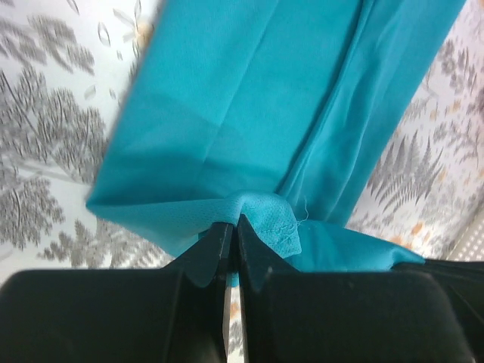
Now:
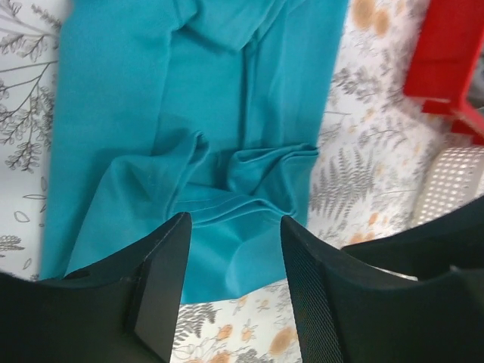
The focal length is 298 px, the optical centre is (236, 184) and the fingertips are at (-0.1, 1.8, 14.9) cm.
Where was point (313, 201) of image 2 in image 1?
[372, 175]
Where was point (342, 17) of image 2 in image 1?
out of view
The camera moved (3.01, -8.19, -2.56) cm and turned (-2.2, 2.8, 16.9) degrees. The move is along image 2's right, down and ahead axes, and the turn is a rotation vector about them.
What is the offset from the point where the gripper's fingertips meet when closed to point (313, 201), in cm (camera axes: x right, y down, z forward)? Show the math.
Same point in image 1: (372, 175)
Lens distortion: small
Corrected for the turn = (372, 175) rotated by (2.2, -2.8, -16.9) degrees = (346, 128)
Disparity in y = 128 − 201 = -73 px
Pixels from centre = 128 − 184 = -56 px
Depth = (focal length × move down − pixels from centre × move ahead) ÷ disparity = (298 × (-8.19) − (-56) × (-2.56)) ÷ (-73) = (-2440.62 − 143.36) ÷ (-73) = -2583.98 ÷ (-73) = 35.4 cm
Right of the camera = (x − centre x) × depth ÷ focal length = (313 − 236) × 35.4 ÷ 298 = 9.1 cm
Down from the camera = (y − centre y) × depth ÷ focal length = (201 − 184) × 35.4 ÷ 298 = 2.0 cm
From the fingertips = (right, down, depth) − fingertips = (9.1, 2.0, 35.4) − (-0.1, 1.8, 14.9) = (9.2, 0.2, 20.5) cm
Would the fingertips close on that exact spot? no
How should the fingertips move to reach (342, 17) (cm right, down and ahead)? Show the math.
Same point in image 1: out of view, so can't triangulate
Depth by eye ≈ 28.0 cm
Right of the camera ≈ 10.1 cm
Down from the camera ≈ -16.0 cm
From the fingertips = (right, down, depth) − fingertips = (10.1, -16.0, 28.0) − (-0.1, 1.8, 14.9) = (10.2, -17.8, 13.1) cm
Would the fingertips close on that exact spot? no
